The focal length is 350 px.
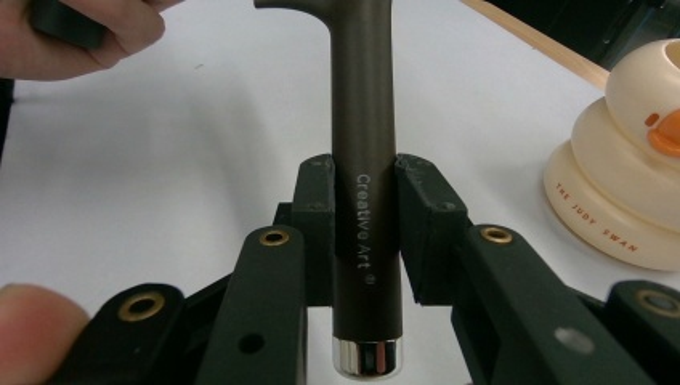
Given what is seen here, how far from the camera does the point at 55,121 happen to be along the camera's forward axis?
9.29 inches

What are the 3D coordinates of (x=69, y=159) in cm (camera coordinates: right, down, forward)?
(-16.7, -2.0, 21.4)

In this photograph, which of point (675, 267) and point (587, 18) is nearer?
point (675, 267)

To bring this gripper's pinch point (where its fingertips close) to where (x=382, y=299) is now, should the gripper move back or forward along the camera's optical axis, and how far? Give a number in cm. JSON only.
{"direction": "back", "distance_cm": 3.0}

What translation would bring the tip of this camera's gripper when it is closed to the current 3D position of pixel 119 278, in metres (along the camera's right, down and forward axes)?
(-0.115, 0.035, 0.055)

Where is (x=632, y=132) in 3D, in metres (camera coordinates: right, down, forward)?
(0.144, -0.029, 0.170)

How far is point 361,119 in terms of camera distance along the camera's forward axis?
88mm

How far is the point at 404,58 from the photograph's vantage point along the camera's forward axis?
1.140 feet

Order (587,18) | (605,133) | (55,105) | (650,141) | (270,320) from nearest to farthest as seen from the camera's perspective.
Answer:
(270,320) < (650,141) < (605,133) < (55,105) < (587,18)

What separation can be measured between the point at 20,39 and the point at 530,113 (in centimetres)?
34.2

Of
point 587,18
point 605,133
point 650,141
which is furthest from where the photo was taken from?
point 587,18

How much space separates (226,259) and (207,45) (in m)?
0.23

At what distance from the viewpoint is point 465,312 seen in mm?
69

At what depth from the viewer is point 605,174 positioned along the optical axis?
0.608ft

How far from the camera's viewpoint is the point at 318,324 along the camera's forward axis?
0.16 m

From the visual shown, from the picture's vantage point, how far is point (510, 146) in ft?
0.89

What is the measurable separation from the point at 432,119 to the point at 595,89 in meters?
0.20

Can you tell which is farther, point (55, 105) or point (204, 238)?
point (55, 105)

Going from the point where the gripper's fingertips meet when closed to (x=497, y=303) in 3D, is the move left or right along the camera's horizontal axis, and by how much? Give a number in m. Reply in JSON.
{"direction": "right", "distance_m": 0.016}

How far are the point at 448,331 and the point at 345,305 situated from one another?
106 millimetres

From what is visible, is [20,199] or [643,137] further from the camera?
[20,199]

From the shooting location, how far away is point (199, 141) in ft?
0.78

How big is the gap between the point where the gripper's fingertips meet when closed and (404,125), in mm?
176

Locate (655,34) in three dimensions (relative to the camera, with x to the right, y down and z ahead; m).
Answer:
(1.330, -0.665, 1.463)

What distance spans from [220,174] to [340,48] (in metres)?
0.15

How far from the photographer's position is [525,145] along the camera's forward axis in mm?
273
